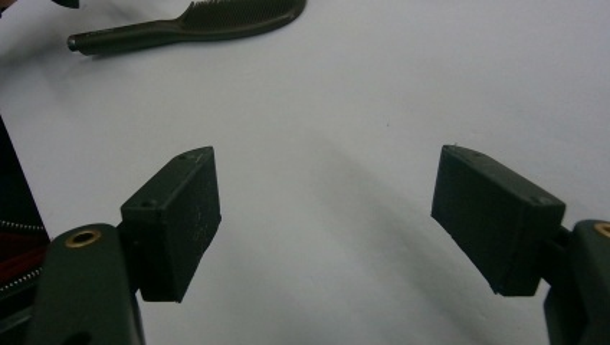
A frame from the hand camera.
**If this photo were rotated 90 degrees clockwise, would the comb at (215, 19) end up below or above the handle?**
Below

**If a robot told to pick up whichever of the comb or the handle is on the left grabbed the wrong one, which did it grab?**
The comb

